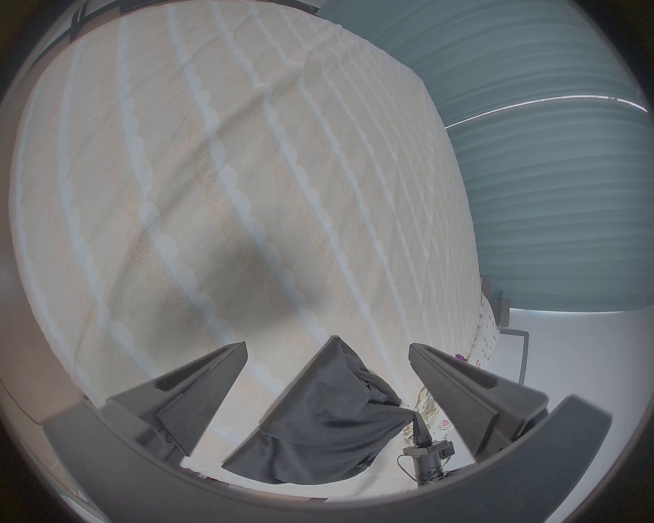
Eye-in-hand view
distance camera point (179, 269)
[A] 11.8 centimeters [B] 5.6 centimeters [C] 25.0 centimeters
A

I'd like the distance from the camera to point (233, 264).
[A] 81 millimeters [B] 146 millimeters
B

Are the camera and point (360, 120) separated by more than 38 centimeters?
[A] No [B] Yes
A

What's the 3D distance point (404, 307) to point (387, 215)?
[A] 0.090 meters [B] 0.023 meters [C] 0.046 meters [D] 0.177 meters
D

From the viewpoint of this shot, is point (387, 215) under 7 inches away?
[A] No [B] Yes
A

